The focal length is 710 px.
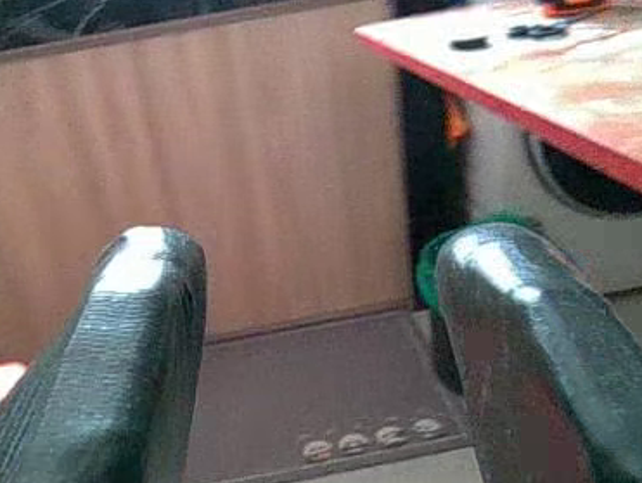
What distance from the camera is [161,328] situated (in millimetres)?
72

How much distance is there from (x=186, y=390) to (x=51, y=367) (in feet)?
0.080

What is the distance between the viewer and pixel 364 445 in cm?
117.1

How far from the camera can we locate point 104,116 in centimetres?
123.6

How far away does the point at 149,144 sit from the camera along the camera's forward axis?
1.271 m

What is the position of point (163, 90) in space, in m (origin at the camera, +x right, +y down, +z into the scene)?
(-0.283, -0.271, 1.236)

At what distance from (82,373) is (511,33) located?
76.2 cm

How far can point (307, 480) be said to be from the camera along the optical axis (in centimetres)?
112.3

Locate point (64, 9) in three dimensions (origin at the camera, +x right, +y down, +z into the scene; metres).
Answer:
(-0.435, -0.395, 1.152)

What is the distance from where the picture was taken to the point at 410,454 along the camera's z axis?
1.146m

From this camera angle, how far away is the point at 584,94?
53.5cm

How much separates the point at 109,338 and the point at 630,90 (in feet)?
1.762

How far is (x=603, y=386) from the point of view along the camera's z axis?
6.5 centimetres

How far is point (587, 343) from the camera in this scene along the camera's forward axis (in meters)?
0.071

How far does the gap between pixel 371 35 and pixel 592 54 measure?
1.059 ft

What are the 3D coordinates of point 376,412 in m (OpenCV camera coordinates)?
(0.096, 0.298, 1.240)
